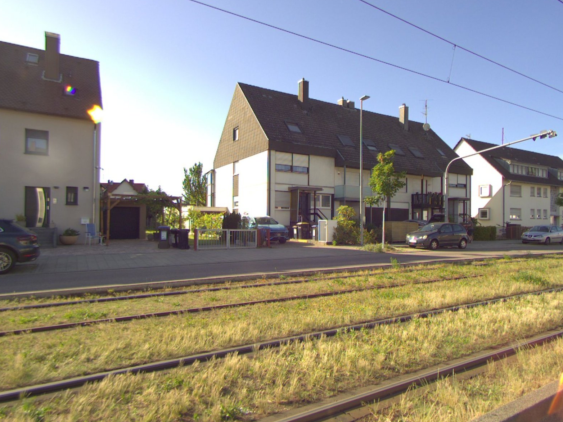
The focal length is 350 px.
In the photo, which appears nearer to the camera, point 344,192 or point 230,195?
point 344,192

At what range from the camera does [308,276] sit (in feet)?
28.1

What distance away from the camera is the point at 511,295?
6.56 meters

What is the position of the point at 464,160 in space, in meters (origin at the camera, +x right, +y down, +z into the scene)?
(19.40, -5.10, 37.70)

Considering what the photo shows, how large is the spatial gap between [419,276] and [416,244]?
1232cm

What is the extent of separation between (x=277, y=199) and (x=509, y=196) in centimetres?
3117

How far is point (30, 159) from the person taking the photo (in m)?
18.0

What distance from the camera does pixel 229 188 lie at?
3097cm

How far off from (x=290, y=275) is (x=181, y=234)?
9.23 metres

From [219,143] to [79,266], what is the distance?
925 inches

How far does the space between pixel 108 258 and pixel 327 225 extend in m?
12.1

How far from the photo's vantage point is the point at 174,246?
656 inches

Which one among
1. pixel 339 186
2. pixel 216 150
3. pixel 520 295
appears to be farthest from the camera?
pixel 216 150

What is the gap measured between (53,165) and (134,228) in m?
6.23

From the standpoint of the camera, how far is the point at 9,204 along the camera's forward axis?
17541 mm

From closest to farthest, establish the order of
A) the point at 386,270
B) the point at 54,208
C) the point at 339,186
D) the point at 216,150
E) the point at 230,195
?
the point at 386,270 → the point at 54,208 → the point at 339,186 → the point at 230,195 → the point at 216,150

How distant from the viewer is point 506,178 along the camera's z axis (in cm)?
4114

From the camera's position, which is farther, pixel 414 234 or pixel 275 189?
pixel 275 189

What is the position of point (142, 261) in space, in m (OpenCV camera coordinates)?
(-4.87, 1.68, 12.37)

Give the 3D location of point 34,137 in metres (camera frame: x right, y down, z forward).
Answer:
(-12.81, -3.67, 18.42)

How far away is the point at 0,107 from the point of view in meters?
17.4

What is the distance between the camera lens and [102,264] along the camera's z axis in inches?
454

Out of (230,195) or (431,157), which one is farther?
(431,157)
